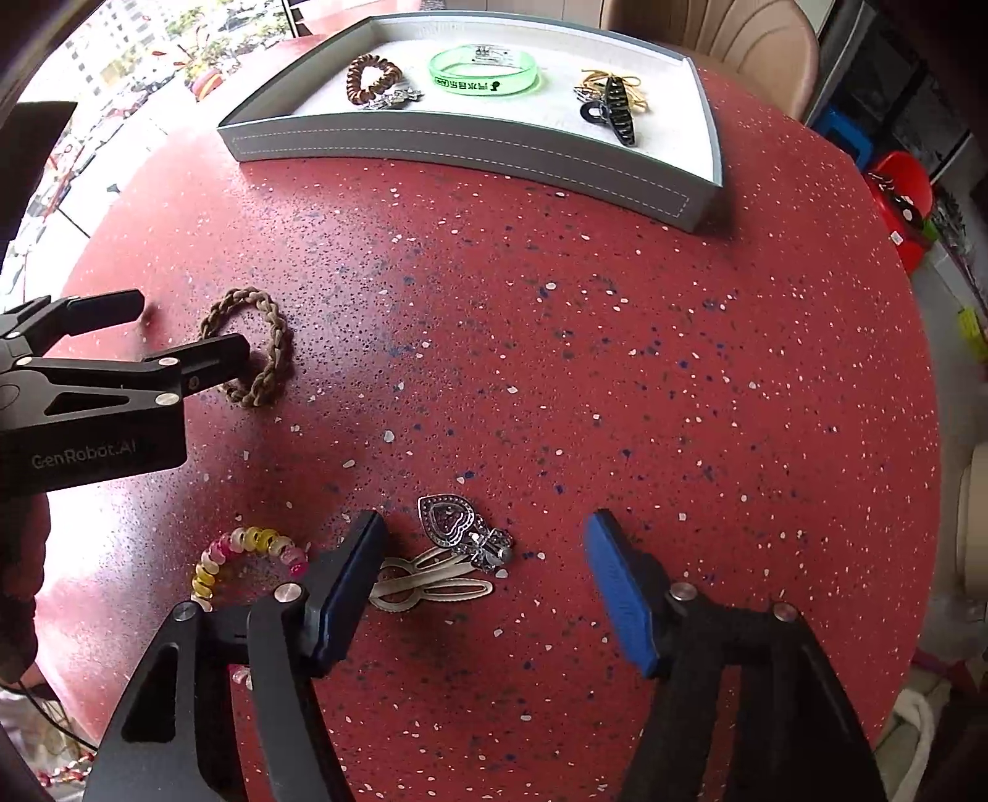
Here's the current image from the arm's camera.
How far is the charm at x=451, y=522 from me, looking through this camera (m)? It's about 0.120 m away.
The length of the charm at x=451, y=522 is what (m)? I'd say 0.034 m.
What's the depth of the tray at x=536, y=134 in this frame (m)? Looks like 0.127 m.
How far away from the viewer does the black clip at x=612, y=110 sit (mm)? The black clip at x=612, y=110 sits about 149 mm away.
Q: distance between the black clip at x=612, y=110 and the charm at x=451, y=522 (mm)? Around 224 mm.
